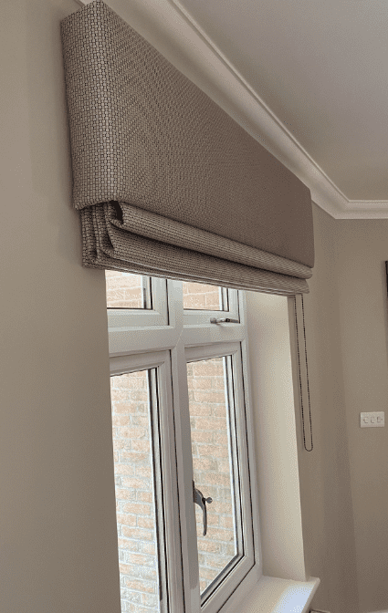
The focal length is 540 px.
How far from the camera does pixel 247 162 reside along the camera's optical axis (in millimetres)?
1630

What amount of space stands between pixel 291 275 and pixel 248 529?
1.07 m

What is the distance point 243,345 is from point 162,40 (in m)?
1.32

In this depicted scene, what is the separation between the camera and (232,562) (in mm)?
2119

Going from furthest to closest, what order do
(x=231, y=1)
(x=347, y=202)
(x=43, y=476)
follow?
(x=347, y=202)
(x=231, y=1)
(x=43, y=476)

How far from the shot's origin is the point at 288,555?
2309 mm

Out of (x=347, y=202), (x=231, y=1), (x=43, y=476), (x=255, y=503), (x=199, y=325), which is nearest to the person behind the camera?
(x=43, y=476)

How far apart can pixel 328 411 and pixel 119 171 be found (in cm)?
238

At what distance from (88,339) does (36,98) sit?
1.43 feet

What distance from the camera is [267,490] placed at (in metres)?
2.37

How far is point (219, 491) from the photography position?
6.70 ft

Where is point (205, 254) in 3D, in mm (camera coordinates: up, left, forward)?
(131, -30, 1352)

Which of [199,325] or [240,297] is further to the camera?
[240,297]

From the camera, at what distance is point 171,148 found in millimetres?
1172

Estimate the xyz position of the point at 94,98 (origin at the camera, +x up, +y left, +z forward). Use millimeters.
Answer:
(368, 176, 962)

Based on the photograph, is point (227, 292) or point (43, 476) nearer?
point (43, 476)

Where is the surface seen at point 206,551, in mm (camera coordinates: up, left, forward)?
(-861, -45, 1906)

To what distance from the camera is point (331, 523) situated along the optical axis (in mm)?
2889

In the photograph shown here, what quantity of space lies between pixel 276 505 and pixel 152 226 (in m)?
1.69

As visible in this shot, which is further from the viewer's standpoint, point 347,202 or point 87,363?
point 347,202

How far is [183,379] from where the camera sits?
1.73 meters

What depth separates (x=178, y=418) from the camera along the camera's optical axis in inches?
66.4

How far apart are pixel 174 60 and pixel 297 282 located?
3.41 ft
